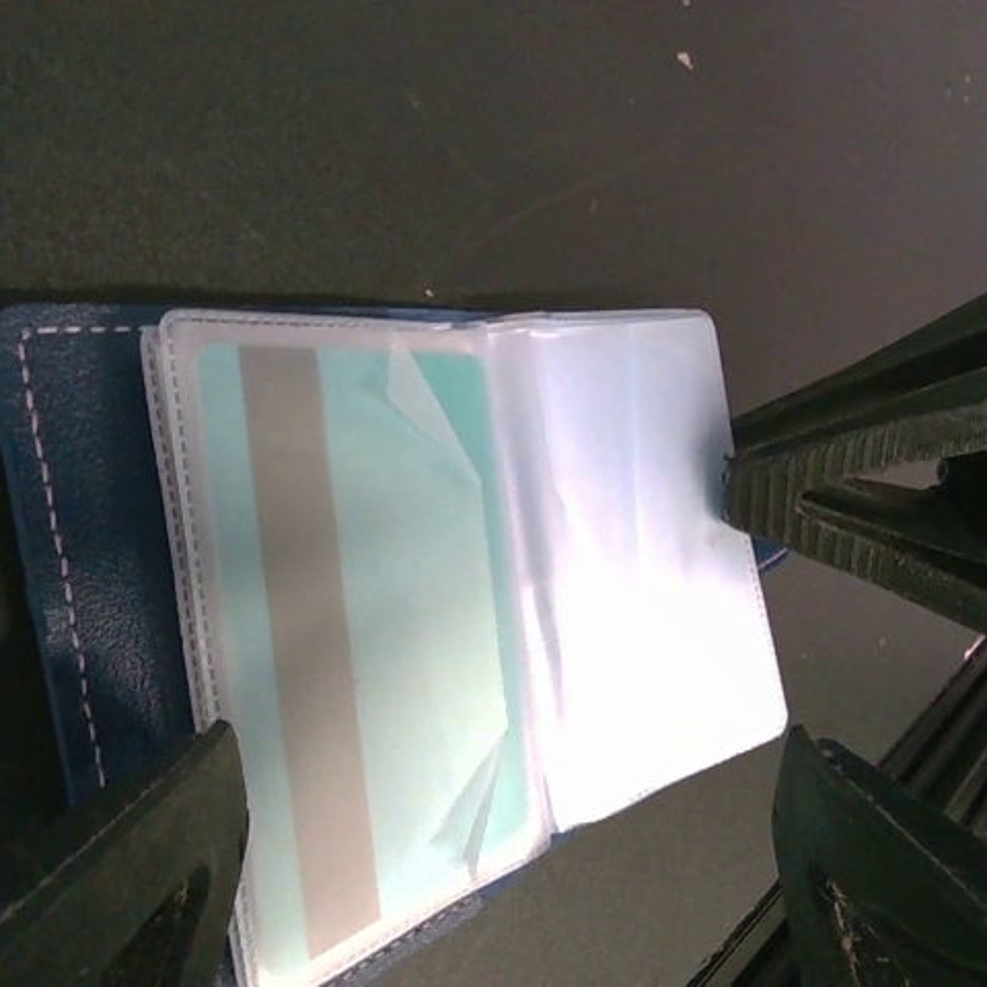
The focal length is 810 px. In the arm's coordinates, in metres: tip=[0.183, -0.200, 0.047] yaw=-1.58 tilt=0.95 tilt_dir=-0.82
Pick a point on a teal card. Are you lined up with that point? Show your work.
Teal card: pixel (443, 617)
Where the gripper would land if lowered vertically: (356, 748)
Offset right in the image ≈ 0.016 m
Offset up in the image ≈ 0.018 m
Image right, in the arm's axes = (cos(yaw), sin(yaw)) = (cos(-1.58), sin(-1.58)) = (-0.009, -1.000)
Image up, in the arm's axes = (-sin(yaw), cos(yaw)) = (1.000, -0.009)
Move = offset right × image right + offset up × image up = 0.016 × (-0.009, -1.000) + 0.018 × (1.000, -0.009) = (0.018, -0.016) m
Goal = tip + move = (0.183, -0.200) + (0.018, -0.016) = (0.201, -0.216) m
Length of the move = √(0.018² + (-0.016)²) = 0.024 m
Lined up (within 0.02 m)? 0.024 ≥ 0.02, so no
